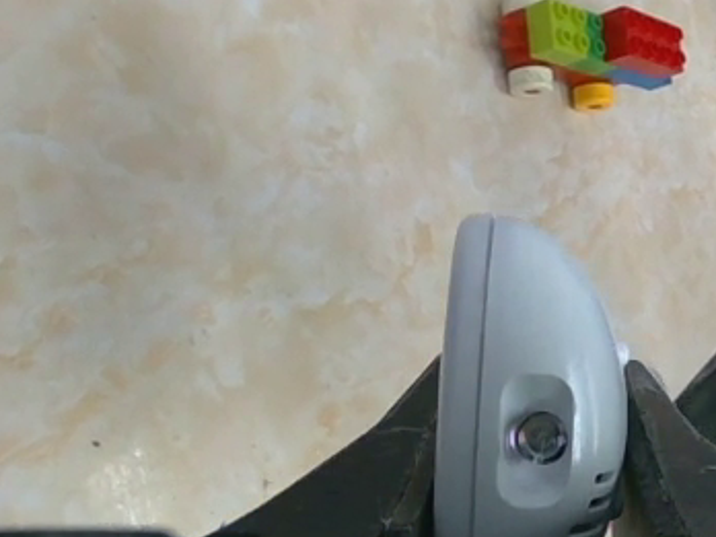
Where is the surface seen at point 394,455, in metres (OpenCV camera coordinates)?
(0.004, 0.021, 0.101)

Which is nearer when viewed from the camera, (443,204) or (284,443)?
(284,443)

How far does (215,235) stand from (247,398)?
7.3 centimetres

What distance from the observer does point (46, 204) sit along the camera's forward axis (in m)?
0.371

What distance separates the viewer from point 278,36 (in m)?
0.449

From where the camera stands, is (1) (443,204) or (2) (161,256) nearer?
(2) (161,256)

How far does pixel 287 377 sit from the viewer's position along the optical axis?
425mm

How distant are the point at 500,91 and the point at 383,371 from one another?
19.6cm

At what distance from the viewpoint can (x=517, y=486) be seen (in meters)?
0.097

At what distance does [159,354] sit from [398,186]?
159 millimetres

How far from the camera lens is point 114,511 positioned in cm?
37.0

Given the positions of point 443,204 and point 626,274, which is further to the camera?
point 626,274

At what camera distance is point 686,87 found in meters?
0.686

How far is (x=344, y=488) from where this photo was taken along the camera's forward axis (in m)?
0.092

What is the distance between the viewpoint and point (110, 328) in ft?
1.243

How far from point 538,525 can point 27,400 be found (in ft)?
0.972

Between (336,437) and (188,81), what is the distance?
0.581ft

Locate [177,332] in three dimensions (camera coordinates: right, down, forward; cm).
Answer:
(-7.3, 2.7, 39.6)

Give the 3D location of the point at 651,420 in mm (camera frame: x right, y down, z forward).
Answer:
(37, 19, 108)

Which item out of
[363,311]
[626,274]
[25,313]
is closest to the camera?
[25,313]

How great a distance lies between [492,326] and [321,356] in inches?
13.47

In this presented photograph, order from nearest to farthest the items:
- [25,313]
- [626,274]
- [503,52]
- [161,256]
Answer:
1. [25,313]
2. [161,256]
3. [503,52]
4. [626,274]

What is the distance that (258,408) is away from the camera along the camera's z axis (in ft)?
1.357
